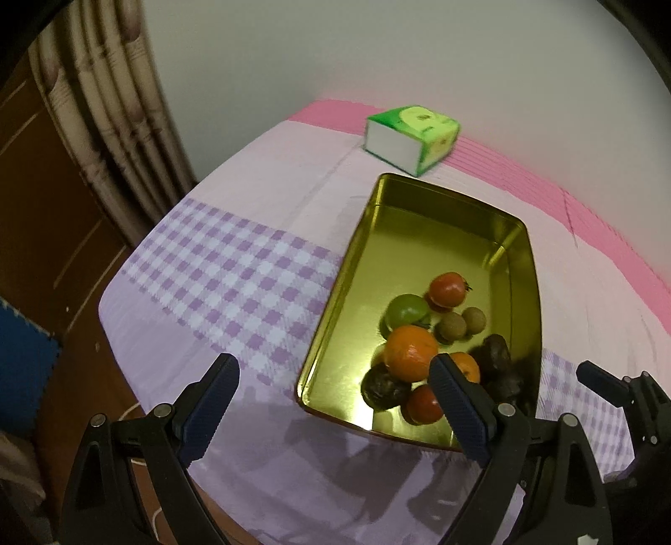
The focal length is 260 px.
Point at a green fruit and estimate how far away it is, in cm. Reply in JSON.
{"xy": [406, 309], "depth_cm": 19.2}
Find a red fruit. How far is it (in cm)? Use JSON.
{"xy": [448, 288], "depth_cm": 21.0}
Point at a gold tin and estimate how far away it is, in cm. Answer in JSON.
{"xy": [418, 231], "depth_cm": 27.3}
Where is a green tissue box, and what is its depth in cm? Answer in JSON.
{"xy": [409, 137], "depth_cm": 29.0}
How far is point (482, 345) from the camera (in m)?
0.189
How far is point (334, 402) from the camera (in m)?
0.185
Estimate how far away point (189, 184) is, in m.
0.969
